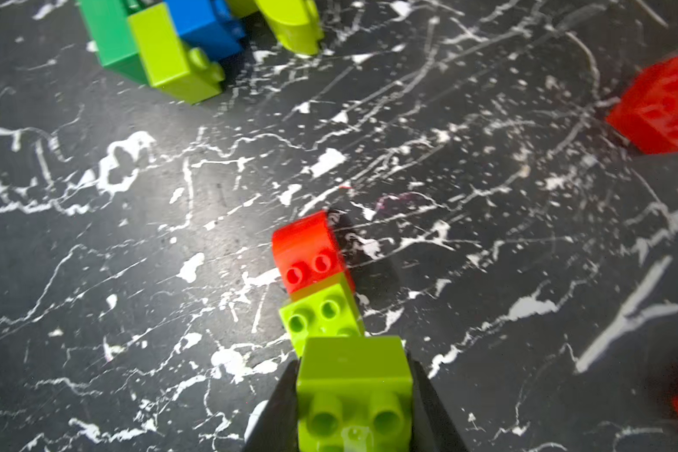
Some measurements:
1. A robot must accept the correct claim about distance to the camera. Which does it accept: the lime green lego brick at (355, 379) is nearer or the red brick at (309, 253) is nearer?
The lime green lego brick is nearer.
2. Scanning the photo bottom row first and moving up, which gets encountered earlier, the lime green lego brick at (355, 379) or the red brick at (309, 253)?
The lime green lego brick.
